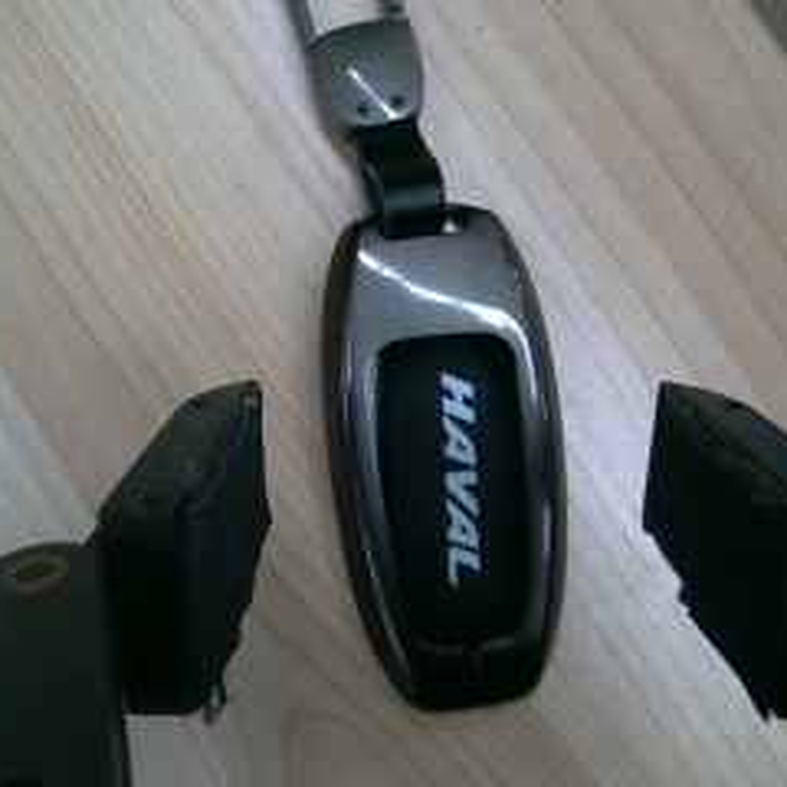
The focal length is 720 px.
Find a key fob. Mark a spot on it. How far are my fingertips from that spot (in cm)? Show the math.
Where the fingertips would meet: pixel (452, 434), depth ≈ 11.2 cm
Key fob: pixel (447, 470), depth ≈ 12.2 cm
Ahead = object depth − fingertip depth = 12.2 − 11.2 = 1.0 cm
Right of the fingertips ≈ 0.0 cm
Down from the fingertips ≈ 0.7 cm
Distance = √(ahead² + right² + down²) = √(1.0² + 0.0² + 0.7²) = 1.2 cm
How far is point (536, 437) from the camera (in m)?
0.12
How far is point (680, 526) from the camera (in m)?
0.09
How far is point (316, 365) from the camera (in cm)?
13.9
